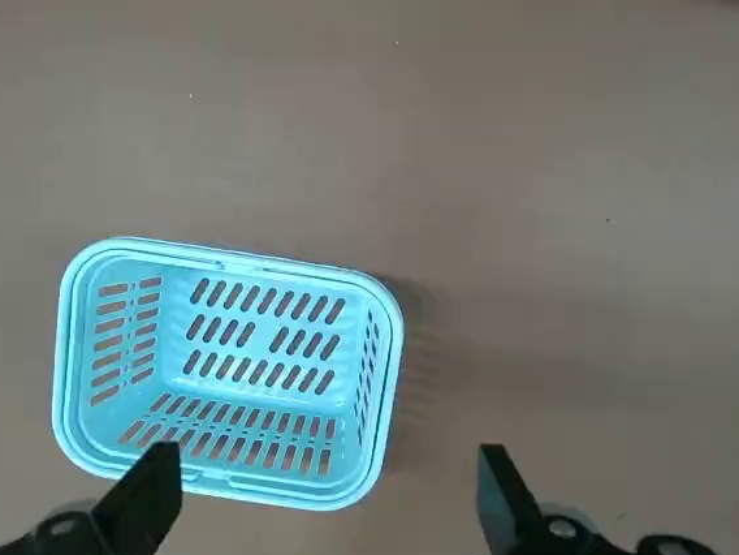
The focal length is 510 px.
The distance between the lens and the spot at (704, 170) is 62.3 cm.
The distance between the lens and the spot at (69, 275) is 45.7 cm.
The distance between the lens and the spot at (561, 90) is 61.4 cm.
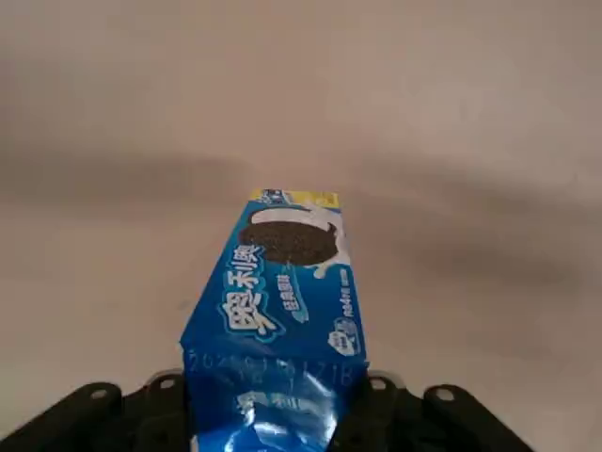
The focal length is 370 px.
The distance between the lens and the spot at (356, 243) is 41.5 cm.
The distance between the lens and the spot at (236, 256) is 15.7 cm.
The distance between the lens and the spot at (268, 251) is 16.5 cm.
